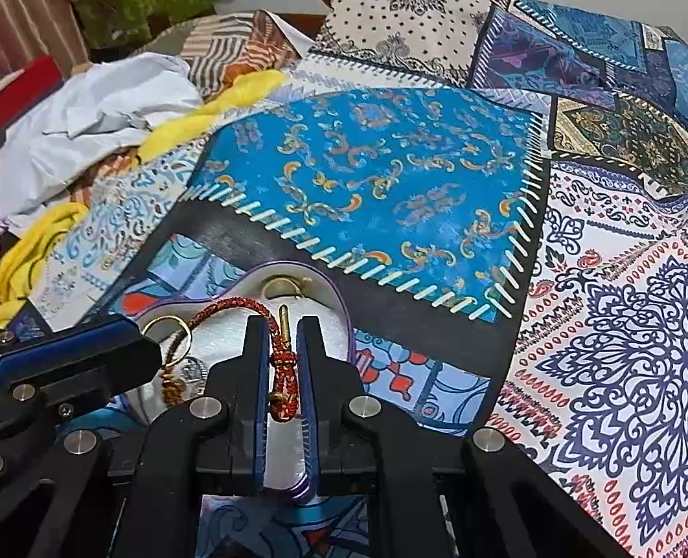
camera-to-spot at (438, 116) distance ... 0.30 meters
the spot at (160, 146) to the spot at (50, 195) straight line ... 0.29 meters
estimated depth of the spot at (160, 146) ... 0.37 meters
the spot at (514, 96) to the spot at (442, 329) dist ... 0.29 meters
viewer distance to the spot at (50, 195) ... 0.49 meters
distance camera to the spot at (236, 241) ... 0.21 meters
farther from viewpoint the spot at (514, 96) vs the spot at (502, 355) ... the spot at (514, 96)
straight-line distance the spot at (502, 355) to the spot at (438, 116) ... 0.21 meters
